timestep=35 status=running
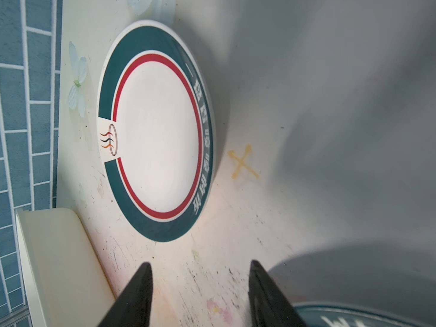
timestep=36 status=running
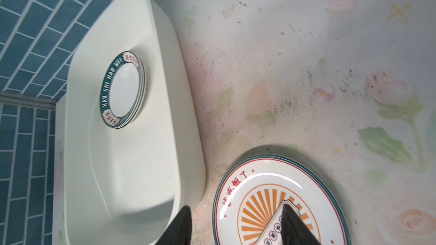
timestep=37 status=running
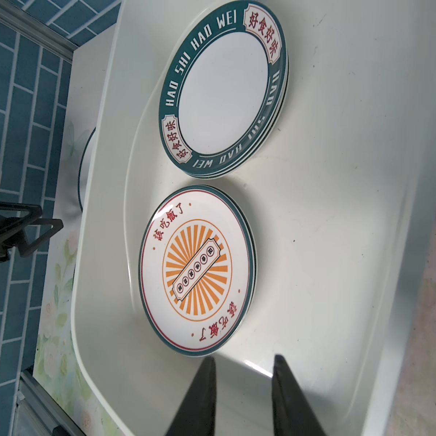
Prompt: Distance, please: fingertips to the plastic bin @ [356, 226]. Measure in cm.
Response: 16.4 centimetres

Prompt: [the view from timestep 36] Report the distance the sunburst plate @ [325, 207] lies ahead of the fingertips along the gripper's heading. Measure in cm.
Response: 7.2 centimetres

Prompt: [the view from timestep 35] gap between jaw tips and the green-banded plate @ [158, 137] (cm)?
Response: 12.8 centimetres

